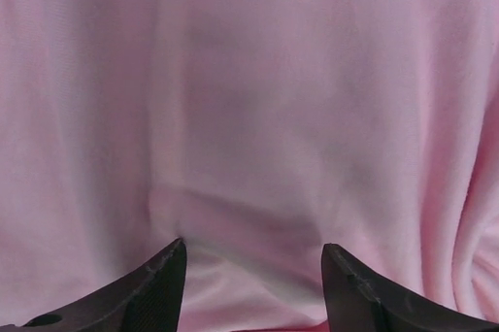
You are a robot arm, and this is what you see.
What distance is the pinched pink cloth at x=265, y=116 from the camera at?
135 millimeters
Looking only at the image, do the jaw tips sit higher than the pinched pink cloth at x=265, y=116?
no
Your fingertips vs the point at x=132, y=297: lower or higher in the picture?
higher
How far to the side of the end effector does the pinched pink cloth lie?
4 millimeters to the right
